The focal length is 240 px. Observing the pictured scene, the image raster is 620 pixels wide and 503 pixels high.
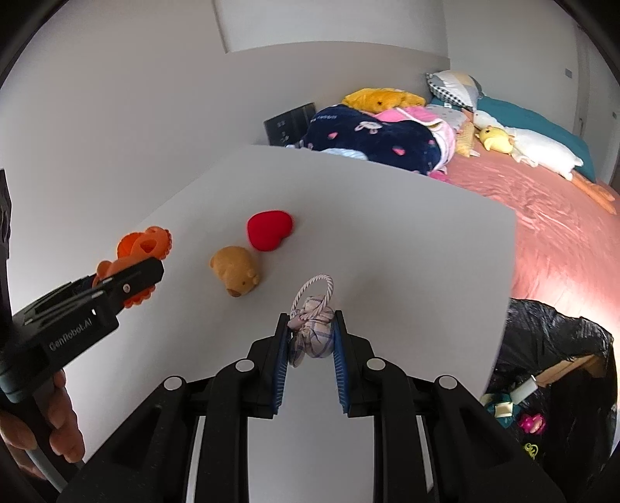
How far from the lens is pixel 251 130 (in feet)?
1.439

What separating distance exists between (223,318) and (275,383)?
12.9 cm

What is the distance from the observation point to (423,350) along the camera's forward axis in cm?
14.3

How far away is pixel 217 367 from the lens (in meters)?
0.157

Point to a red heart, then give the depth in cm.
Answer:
(269,230), 22.1 cm

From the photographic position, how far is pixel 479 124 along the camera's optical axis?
0.960 m

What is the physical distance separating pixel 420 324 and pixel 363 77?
83.9 cm

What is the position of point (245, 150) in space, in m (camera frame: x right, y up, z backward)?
(-0.138, 0.228, -0.438)

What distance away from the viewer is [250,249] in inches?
9.24

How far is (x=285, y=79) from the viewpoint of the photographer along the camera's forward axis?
0.430 meters

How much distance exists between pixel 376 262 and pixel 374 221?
54 millimetres

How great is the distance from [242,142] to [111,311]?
44.9 centimetres

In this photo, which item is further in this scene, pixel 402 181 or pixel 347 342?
pixel 402 181

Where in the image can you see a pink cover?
[543, 201]

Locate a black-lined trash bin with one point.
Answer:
(550, 348)

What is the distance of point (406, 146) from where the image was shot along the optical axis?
0.379 metres

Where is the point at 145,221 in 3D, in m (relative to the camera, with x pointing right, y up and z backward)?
(-0.289, 0.069, -0.333)

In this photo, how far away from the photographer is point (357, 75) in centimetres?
60.0

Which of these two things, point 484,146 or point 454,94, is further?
point 454,94

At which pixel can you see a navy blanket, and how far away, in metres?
[368,139], 0.399 metres

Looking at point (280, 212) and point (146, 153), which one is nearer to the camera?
point (280, 212)

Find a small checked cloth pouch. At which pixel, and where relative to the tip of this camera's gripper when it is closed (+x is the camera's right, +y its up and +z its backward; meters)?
(315, 332), offset (0.000, 0.002, 0.017)
